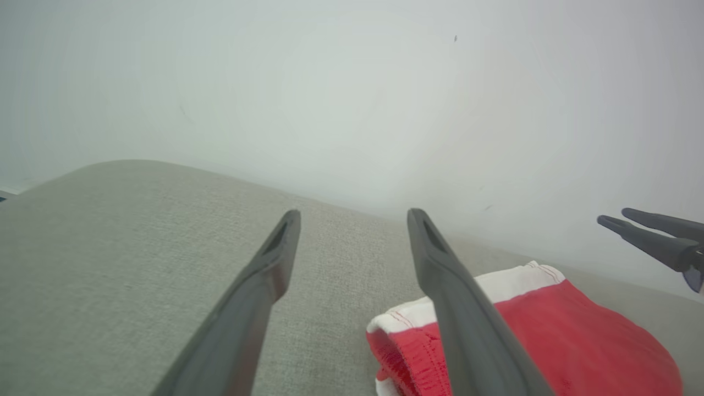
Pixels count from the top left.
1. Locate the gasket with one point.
No gasket in view, so I can't say.
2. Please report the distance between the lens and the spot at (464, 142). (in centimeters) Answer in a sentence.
The spot at (464, 142) sits 44.9 cm from the camera.
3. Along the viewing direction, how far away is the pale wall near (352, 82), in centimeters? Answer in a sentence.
In camera coordinates, the pale wall near (352, 82) has a depth of 41.7 cm.
